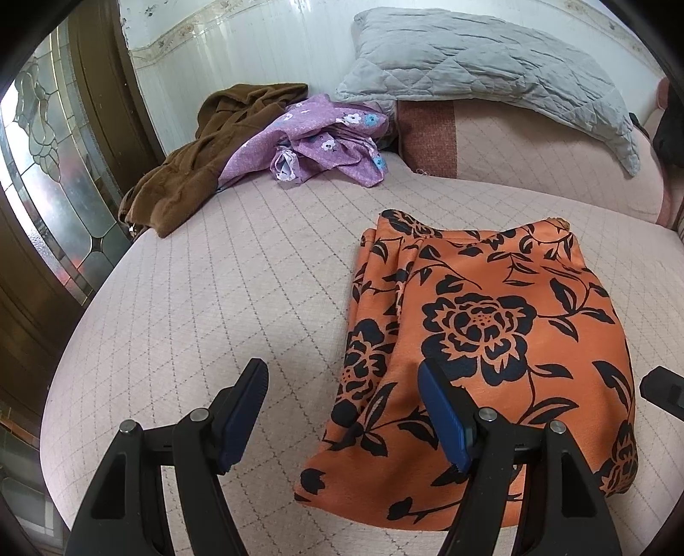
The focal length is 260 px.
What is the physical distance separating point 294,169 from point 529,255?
0.332 metres

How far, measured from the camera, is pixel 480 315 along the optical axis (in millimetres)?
144

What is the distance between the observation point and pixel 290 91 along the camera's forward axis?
54.2 centimetres

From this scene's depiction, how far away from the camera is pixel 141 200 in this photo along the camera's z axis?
0.391 meters

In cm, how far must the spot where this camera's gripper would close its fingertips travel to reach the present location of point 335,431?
4.3

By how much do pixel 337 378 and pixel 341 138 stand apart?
0.347 meters

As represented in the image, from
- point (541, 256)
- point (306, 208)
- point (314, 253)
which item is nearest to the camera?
point (541, 256)

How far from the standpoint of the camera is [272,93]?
506mm

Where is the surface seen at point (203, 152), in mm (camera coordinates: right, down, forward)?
(-270, -275, 409)

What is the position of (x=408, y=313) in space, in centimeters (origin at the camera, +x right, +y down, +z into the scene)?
(4.0, 1.2, 15.1)

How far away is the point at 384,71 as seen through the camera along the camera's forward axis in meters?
0.291

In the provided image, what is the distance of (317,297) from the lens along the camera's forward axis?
0.248 m

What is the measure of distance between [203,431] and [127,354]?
10.72 inches

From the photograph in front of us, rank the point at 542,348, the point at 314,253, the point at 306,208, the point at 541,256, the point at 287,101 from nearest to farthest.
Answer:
1. the point at 542,348
2. the point at 541,256
3. the point at 314,253
4. the point at 306,208
5. the point at 287,101

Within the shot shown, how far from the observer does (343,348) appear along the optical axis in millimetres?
209

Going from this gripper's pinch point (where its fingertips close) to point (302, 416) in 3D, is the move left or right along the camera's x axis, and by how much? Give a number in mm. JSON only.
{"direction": "left", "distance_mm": 28}

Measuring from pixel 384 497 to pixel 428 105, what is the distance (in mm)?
517

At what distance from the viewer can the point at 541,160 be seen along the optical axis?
33.4 cm

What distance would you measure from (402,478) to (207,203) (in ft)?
1.628

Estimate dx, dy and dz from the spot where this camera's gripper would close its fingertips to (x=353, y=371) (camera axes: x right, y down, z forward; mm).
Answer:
(8, 13, 28)

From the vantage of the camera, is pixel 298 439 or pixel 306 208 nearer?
pixel 298 439

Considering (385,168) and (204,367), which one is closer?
(204,367)

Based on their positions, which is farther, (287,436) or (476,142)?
(476,142)

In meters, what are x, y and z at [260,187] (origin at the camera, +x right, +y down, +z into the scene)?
(-0.141, -0.184, 0.415)

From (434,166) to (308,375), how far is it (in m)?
0.418

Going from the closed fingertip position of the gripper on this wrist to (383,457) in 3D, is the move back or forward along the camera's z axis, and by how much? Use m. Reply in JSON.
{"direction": "back", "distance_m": 0.027}

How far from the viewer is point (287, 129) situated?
322mm
